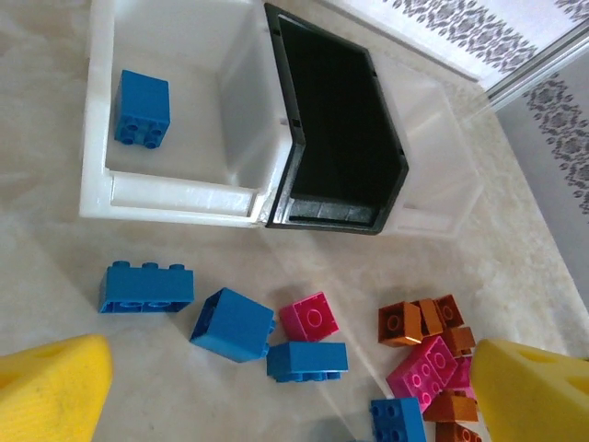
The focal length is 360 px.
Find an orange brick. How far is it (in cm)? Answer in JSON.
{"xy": [399, 319], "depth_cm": 31.0}
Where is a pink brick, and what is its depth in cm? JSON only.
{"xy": [307, 319], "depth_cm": 26.2}
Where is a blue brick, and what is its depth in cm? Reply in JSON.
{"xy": [142, 103], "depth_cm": 24.6}
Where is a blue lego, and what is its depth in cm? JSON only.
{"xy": [145, 289], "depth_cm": 20.1}
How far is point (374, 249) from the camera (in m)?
0.364
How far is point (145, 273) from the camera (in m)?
0.205
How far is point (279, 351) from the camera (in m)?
0.244
